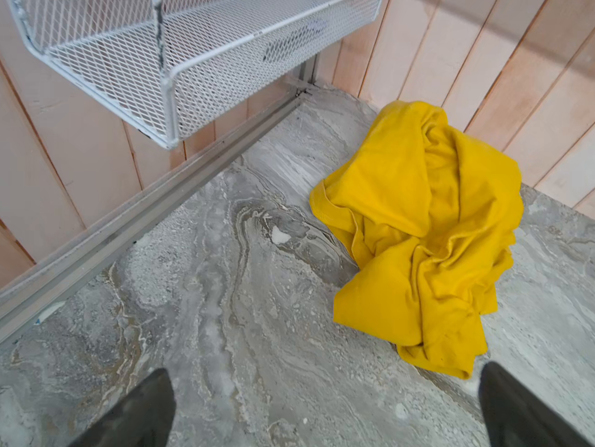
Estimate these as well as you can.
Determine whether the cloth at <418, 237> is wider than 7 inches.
Yes

